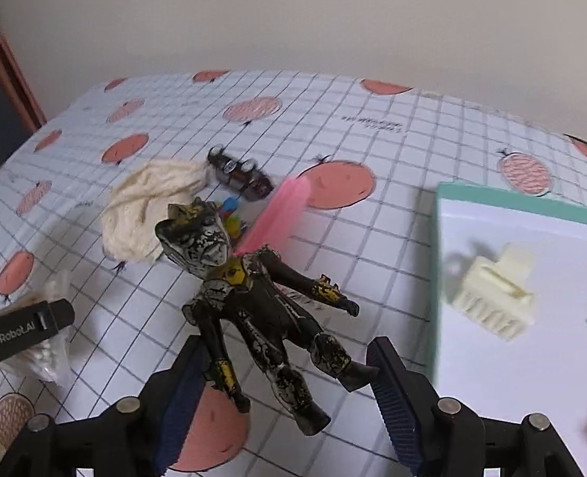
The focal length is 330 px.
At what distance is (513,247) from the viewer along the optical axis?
175 mm

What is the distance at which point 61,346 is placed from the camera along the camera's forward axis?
163 mm

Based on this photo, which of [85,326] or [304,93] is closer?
[85,326]

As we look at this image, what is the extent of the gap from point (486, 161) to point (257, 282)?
281 millimetres

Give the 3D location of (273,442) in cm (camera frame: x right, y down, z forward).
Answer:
(-1.1, 11.4, 15.7)

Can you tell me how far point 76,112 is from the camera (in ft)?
1.821

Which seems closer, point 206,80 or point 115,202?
point 115,202

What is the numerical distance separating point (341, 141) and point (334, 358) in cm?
26.0

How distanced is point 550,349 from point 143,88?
69.1 cm

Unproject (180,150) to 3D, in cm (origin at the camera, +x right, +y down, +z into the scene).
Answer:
(-13.1, -10.4, 35.4)

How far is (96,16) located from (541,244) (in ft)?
3.172

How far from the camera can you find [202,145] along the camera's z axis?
353 mm

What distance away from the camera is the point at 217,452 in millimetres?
155

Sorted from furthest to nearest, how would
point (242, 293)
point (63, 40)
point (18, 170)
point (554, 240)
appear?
point (63, 40) → point (18, 170) → point (554, 240) → point (242, 293)

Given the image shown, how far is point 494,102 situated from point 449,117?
11.0 centimetres

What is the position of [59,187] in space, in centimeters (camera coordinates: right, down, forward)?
(-32.3, -7.5, 36.4)

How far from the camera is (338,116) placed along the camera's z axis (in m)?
0.351

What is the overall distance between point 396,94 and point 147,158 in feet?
1.043

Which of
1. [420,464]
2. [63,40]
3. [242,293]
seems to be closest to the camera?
[420,464]

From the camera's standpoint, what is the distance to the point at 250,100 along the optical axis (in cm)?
40.7

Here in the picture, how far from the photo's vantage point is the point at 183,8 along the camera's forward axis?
467 millimetres

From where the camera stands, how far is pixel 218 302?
0.107 m
